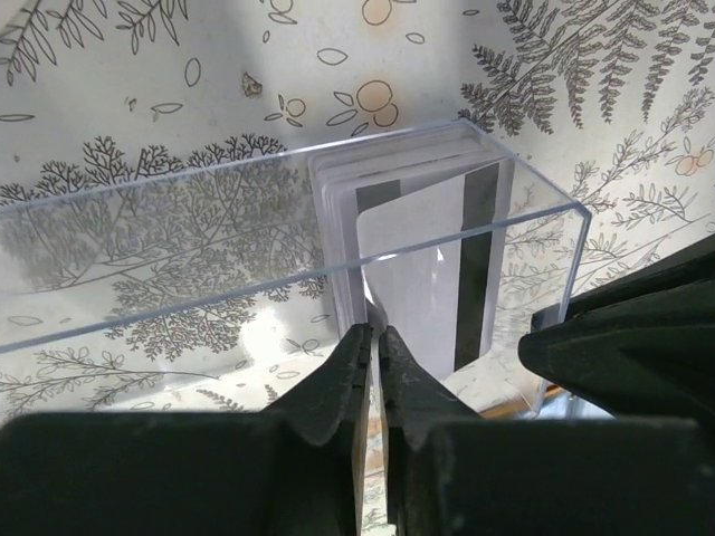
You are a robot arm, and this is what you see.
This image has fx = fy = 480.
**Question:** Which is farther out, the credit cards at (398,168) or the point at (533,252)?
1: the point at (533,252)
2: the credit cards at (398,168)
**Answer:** 1

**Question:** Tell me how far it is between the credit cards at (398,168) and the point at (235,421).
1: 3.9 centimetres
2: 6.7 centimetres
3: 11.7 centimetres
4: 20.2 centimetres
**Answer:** 3

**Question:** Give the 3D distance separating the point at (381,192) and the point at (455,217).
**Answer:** 2.3 centimetres.

